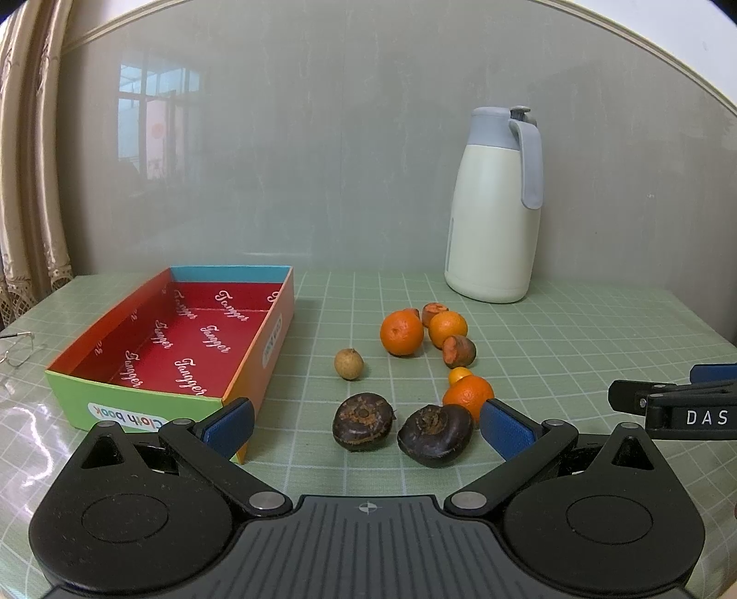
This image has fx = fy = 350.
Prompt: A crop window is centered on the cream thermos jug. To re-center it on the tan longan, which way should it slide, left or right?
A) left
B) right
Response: A

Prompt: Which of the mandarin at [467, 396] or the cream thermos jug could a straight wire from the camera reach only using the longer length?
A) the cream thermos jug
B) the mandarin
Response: A

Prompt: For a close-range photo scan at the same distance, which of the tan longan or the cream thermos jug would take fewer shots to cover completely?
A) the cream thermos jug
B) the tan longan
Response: B

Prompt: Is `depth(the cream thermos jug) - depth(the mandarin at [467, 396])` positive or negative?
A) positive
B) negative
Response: A

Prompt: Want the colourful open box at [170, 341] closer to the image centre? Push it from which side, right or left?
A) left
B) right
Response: A

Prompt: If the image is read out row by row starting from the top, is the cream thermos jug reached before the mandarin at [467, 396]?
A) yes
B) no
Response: A

